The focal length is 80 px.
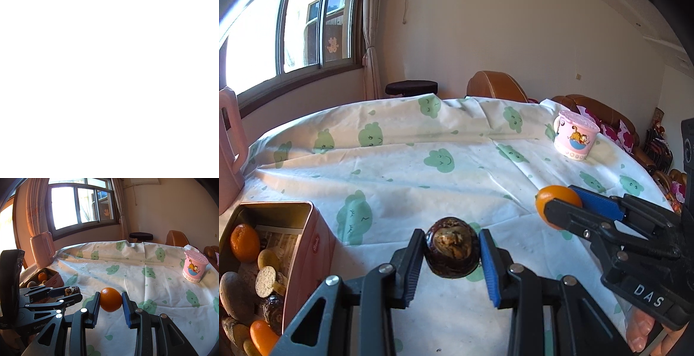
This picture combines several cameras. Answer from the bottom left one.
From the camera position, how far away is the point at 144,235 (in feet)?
5.52

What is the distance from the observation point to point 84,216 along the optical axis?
52.51 inches

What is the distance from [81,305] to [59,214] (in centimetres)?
148.4

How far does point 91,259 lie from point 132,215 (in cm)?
238.2

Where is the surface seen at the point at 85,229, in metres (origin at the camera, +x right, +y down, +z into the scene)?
(-0.468, -0.778, 1.353)

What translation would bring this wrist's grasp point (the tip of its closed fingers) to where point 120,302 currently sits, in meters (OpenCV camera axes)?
(0.013, 0.004, -0.020)

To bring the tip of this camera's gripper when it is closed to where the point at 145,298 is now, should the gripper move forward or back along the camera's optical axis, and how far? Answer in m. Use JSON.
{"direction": "forward", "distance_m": 0.044}

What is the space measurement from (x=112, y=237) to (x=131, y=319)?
7.046 ft

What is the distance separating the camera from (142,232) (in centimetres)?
211.0

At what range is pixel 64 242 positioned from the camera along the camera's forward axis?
1124mm

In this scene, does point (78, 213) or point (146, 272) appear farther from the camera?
point (78, 213)

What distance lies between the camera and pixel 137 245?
339 mm

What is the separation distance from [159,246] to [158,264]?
8.6 cm

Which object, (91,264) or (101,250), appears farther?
(101,250)

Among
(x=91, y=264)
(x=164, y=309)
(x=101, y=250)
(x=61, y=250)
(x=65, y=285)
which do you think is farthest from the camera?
(x=61, y=250)

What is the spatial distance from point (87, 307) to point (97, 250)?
33.0 cm

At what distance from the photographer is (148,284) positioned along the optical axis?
20.9 cm

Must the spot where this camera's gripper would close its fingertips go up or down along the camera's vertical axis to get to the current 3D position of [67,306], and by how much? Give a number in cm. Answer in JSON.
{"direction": "down", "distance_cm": 2.1}

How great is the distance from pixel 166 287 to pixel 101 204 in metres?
2.20

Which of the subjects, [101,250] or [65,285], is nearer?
[65,285]

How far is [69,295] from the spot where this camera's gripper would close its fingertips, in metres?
0.09

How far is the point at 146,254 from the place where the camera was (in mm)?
306

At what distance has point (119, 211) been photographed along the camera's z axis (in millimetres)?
1791

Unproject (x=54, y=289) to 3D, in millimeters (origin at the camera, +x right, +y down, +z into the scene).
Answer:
(-116, 35, 144)

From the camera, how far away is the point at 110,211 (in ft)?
6.00

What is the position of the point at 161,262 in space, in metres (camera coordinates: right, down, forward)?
(0.200, -0.039, 0.280)

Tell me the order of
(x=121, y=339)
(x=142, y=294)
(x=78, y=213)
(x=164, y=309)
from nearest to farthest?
1. (x=121, y=339)
2. (x=164, y=309)
3. (x=142, y=294)
4. (x=78, y=213)
